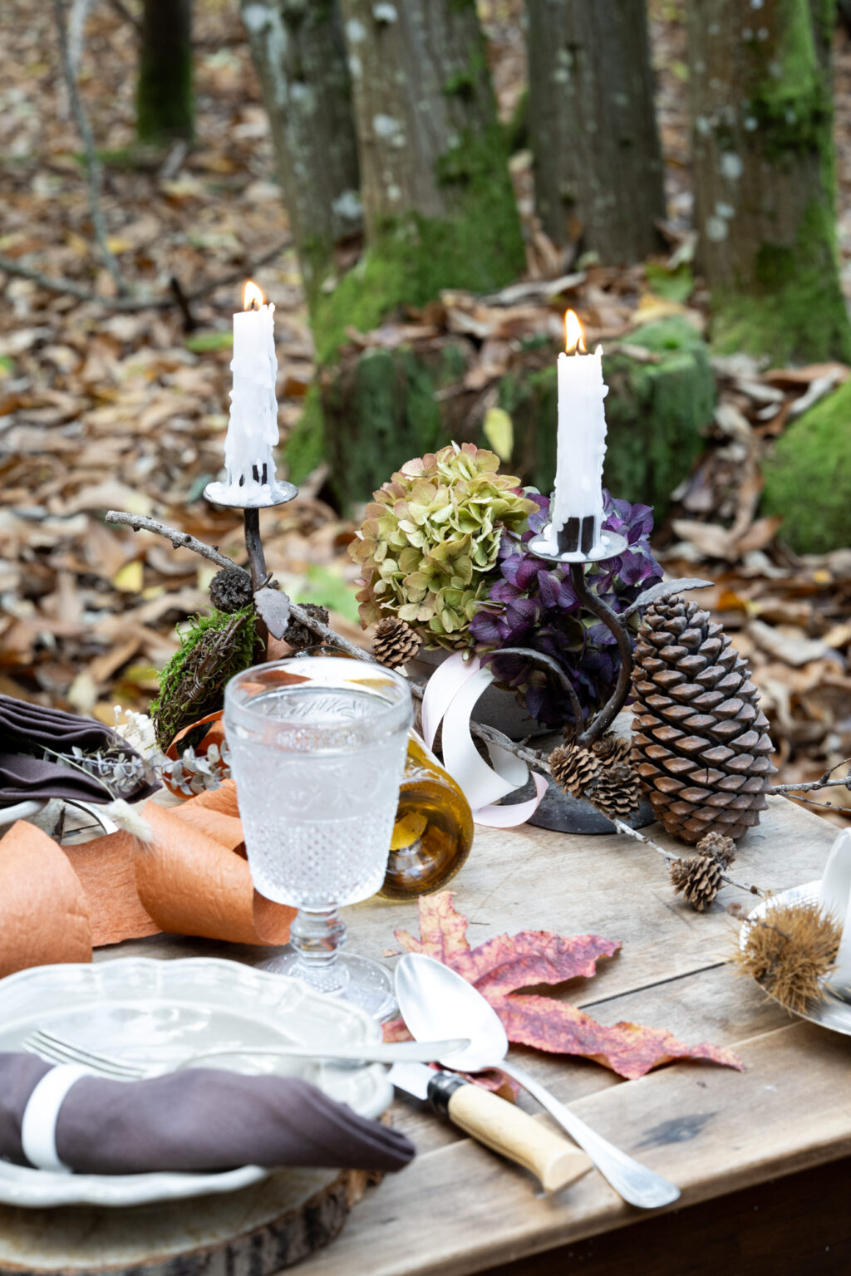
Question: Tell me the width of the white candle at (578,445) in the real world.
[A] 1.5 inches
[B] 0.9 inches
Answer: [B] 0.9 inches

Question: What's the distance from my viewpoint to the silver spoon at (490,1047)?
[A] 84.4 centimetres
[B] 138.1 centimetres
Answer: [A] 84.4 centimetres

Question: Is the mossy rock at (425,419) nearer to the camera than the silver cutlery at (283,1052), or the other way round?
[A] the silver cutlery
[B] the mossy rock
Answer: [A] the silver cutlery

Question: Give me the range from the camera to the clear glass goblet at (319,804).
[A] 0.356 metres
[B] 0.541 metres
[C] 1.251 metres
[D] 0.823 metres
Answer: [D] 0.823 metres

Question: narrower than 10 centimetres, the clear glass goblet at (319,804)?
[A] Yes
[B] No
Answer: [A] Yes

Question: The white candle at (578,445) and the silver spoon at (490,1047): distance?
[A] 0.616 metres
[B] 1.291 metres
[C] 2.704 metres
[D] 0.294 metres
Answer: [D] 0.294 metres

